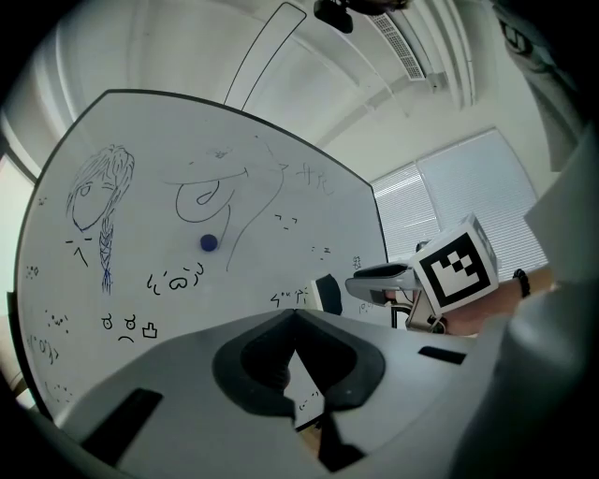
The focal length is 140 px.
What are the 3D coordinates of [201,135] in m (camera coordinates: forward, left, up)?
(0.249, 0.229, 0.246)

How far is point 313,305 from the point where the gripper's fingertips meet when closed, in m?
0.233

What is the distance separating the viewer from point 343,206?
49.8 cm

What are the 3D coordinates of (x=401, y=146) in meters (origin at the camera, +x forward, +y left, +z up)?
(1.441, -1.368, 1.245)

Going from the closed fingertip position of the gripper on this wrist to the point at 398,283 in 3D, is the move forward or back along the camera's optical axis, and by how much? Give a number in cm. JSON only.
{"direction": "forward", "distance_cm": 3.1}

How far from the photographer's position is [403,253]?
4.524 ft

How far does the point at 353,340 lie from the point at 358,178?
2.458 ft

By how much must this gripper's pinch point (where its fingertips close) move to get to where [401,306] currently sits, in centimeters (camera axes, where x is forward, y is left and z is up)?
(3.0, -11.8, -2.9)

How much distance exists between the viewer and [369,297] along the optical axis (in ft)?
0.552

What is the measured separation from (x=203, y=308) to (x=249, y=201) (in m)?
0.222

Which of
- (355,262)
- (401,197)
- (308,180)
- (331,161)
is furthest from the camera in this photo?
(401,197)

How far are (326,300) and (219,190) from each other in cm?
35.1

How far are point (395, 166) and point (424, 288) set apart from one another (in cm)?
211.0

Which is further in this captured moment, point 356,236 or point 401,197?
point 401,197

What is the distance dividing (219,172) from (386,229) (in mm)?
1824

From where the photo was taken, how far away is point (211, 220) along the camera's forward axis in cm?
23.4

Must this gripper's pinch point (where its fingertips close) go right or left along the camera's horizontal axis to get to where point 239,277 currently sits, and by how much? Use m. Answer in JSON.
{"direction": "left", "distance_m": 0.116}

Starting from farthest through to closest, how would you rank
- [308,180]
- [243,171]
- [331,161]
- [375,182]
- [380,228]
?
[375,182]
[380,228]
[331,161]
[308,180]
[243,171]

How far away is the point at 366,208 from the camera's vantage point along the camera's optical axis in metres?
0.610

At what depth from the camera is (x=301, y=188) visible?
391 mm

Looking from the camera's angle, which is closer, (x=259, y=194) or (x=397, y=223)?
(x=259, y=194)

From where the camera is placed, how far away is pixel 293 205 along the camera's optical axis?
35.7 centimetres

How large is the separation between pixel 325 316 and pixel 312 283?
0.804 ft

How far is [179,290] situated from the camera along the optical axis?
0.178 m

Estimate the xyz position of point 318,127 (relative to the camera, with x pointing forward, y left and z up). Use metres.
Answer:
(2.044, -0.343, 1.920)

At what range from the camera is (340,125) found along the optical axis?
2.003 meters

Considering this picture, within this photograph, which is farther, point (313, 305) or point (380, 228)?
point (380, 228)
